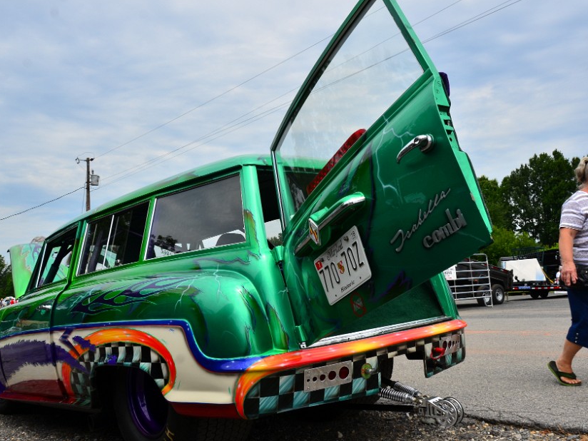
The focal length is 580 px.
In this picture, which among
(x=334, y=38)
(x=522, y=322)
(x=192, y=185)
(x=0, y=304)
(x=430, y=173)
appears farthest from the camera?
(x=0, y=304)

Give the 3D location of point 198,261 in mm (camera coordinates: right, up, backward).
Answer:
(-500, -214, -3026)

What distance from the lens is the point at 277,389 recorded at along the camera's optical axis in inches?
93.5

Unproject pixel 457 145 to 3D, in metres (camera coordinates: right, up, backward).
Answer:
(0.58, 0.27, -2.02)

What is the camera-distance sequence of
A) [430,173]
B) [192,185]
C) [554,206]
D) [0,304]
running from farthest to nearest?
[554,206] > [0,304] > [192,185] > [430,173]

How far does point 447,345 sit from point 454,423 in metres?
0.44

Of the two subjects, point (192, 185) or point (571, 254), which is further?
point (571, 254)

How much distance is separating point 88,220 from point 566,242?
341cm

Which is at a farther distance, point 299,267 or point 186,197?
point 186,197

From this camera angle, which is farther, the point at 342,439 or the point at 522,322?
the point at 522,322

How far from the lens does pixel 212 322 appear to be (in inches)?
97.5

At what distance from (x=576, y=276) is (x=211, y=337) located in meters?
2.80

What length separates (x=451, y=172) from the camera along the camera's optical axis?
1.99 m

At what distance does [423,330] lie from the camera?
9.82 ft

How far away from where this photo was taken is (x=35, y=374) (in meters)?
3.84

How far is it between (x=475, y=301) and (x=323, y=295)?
18.5m

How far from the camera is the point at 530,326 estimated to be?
8858mm

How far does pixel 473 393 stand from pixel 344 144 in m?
2.53

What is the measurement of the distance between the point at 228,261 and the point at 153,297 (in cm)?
40

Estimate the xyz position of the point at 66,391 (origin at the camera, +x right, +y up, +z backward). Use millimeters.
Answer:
(-1350, -1016, -3466)

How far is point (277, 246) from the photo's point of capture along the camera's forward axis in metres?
2.79

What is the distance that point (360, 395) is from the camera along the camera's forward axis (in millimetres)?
2568

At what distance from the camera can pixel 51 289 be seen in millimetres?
4359
